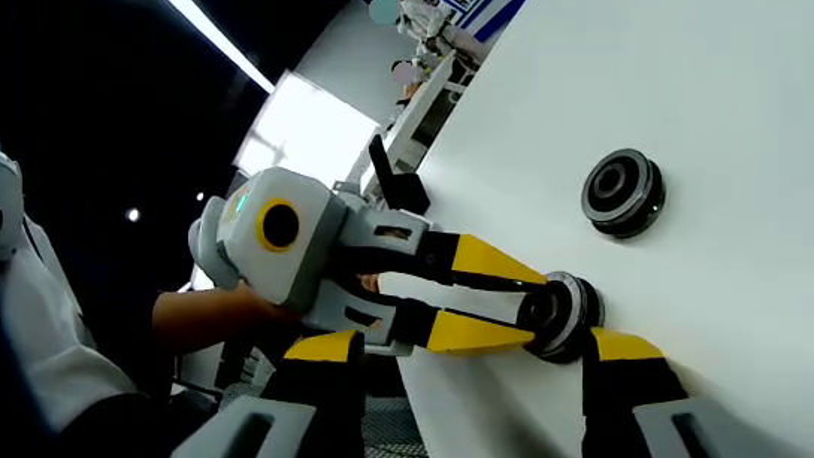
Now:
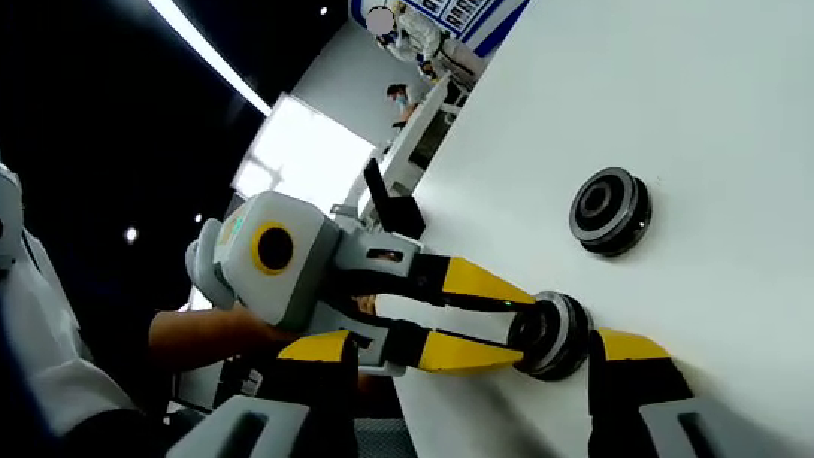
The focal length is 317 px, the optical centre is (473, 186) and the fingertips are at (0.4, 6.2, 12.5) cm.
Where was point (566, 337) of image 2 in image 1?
[577, 320]
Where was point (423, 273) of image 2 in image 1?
[431, 251]
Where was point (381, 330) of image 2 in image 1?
[388, 309]
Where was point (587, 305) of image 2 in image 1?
[599, 287]
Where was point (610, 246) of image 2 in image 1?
[622, 228]
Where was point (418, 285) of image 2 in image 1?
[427, 263]
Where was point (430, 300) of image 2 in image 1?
[439, 279]
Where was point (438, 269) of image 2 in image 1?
[447, 247]
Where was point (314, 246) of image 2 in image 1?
[320, 224]
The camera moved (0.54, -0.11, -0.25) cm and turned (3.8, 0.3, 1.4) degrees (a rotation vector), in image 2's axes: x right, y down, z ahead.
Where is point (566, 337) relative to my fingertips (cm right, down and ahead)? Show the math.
Same point in image 1: (577, 320)
Lens distortion: significant, but it mostly cancels in the depth
With the camera's turn undone = (577, 320) rotated by (-3.8, -0.3, -1.4) degrees = (582, 343)
Shift in x = 582 - 566 = 16 px
Pixels from centre = 582 - 473 = 109 px
Depth = (focal length × move right - pixels from centre × move ahead) / shift = (317 × 0.54 - 109 × (-0.25)) / 16 = (171.18 - (-27.25)) / 16 = 198.43 / 16 = 12.4 cm
Right of the camera ≈ 4.1 cm
Down from the camera ≈ 6.7 cm
Offset = (right, down, depth) - fingertips = (4.1, 6.7, 12.4) - (0.4, 6.2, 12.5) = (3.7, 0.5, -0.1) cm
If I closed now, would that point be between the fingertips? maybe
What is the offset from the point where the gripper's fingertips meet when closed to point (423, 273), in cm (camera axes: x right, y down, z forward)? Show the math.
Same point in image 1: (431, 251)
Lens distortion: small
With the camera's turn undone = (431, 251) rotated by (-3.8, -0.3, -1.4) degrees = (431, 274)
Shift in x = 431 - 423 = 8 px, too small to triangulate
Depth ≈ 15.7 cm
Right of the camera ≈ -2.6 cm
Down from the camera ≈ 4.5 cm
Offset = (right, down, depth) - fingertips = (-2.6, 4.5, 15.7) - (0.4, 6.2, 12.5) = (-3.0, -1.7, 3.2) cm
If I closed now, would that point be between the fingertips? no
